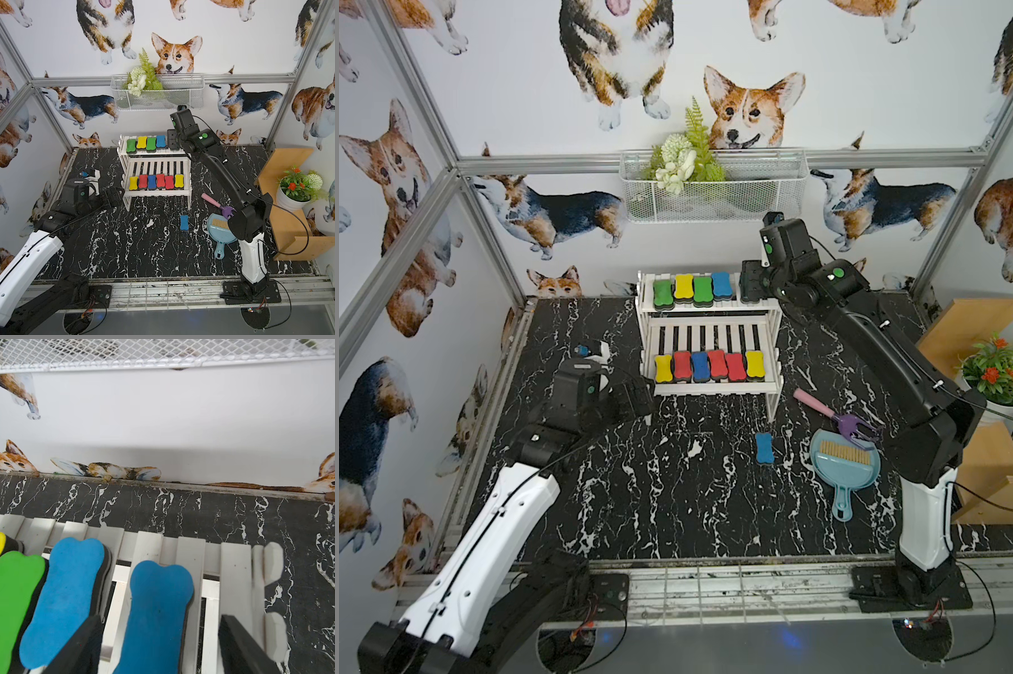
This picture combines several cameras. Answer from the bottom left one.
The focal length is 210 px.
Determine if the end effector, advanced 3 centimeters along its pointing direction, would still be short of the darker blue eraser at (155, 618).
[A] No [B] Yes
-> A
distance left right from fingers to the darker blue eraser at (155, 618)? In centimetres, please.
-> left 0.8 centimeters
